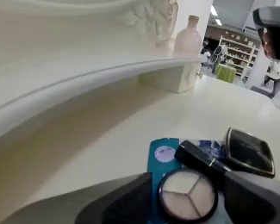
The distance separating the surface at x=147, y=167 and the round compact at x=189, y=199 is roughly 56 mm.
The distance separating the surface at x=278, y=26 and the surface at x=221, y=139 is roughly 197 mm.
The distance separating the surface at x=95, y=97 and the surface at x=133, y=212 is roughly 217 mm.
The distance separating the surface at x=97, y=101 and the surface at x=213, y=110 is roughly 230 mm.
The round compact at x=189, y=199 appears at a camera distance of 86 mm.
The distance from the camera to the surface at x=95, y=97 is 253 mm.
